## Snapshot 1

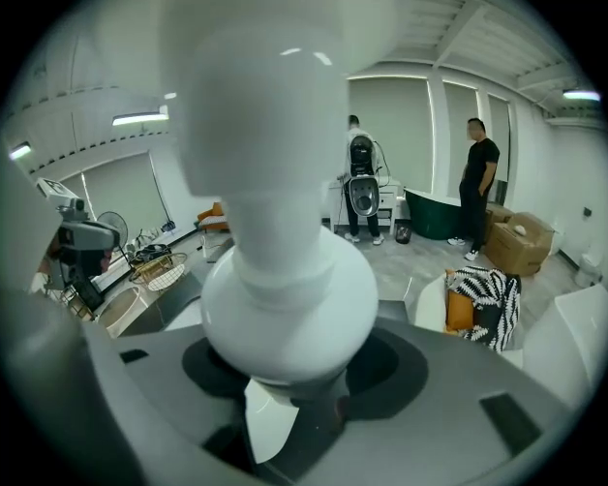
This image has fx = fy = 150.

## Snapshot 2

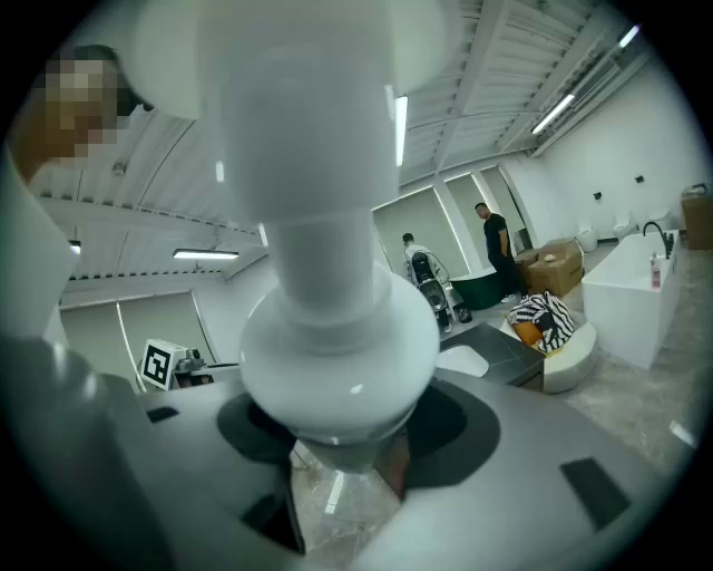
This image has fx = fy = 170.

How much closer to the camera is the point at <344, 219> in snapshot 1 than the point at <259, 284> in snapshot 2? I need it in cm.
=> 156 centimetres
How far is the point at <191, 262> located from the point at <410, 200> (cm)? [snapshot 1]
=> About 361 centimetres
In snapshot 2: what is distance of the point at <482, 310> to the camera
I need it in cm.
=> About 239 centimetres
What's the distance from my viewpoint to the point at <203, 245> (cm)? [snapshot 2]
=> About 224 centimetres
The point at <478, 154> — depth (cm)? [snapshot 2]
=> About 245 centimetres
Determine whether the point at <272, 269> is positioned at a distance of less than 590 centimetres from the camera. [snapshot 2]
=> Yes
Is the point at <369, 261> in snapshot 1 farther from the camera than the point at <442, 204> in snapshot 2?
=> No
